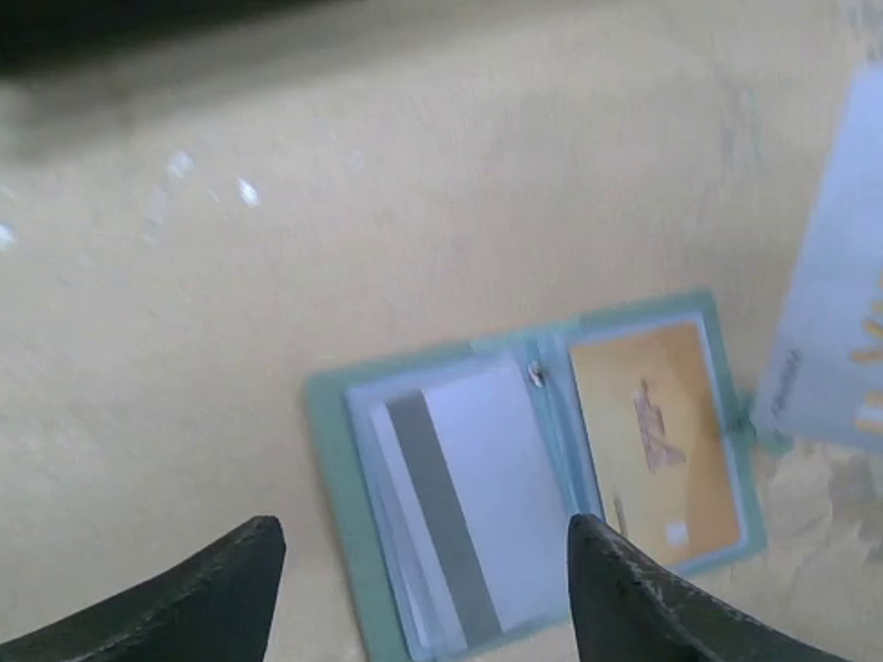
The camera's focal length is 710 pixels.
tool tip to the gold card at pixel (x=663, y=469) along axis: 0.08 m.
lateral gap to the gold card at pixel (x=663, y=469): 0.08 m to the right.
